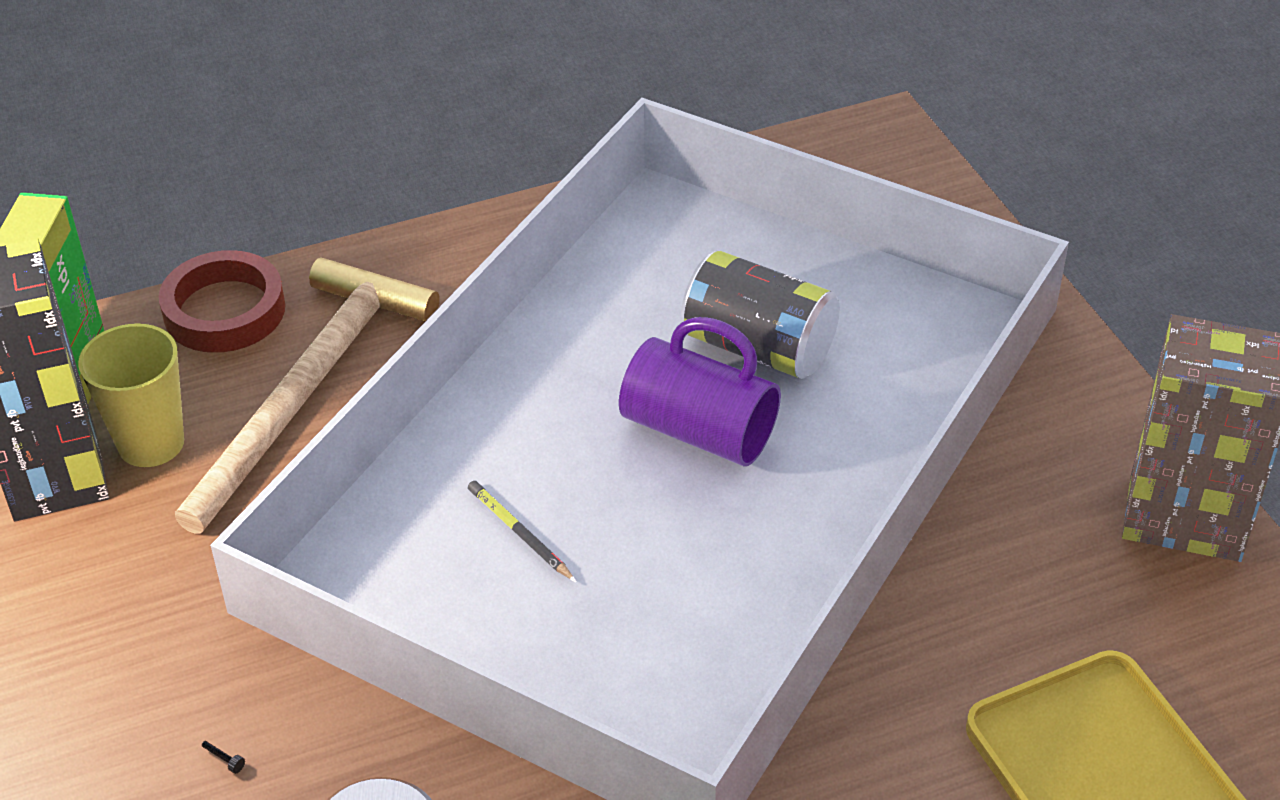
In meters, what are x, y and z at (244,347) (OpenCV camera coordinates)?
(-0.326, -0.043, 1.604)

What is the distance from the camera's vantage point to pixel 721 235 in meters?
1.696

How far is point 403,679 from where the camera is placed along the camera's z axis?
52.45 inches

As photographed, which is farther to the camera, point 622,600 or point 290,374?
point 290,374

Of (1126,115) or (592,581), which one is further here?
(1126,115)

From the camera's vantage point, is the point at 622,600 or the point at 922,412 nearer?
the point at 622,600

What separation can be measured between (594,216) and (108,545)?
20.26 inches

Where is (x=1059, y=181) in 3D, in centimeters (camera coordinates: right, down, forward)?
(59.8, -31.1, 276.9)

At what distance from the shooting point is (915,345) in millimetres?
1595

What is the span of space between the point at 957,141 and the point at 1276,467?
28.54 inches

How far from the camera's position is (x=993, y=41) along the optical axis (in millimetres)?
3015

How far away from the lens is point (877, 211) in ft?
5.424

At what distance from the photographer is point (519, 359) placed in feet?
5.209

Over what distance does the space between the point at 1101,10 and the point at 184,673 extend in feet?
7.082

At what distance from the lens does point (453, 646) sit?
1.380m

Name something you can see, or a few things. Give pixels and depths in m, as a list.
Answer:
- box (1206, 439): 1.358 m
- mug (701, 394): 1.469 m

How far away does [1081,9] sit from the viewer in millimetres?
3075

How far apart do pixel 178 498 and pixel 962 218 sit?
67.1 cm
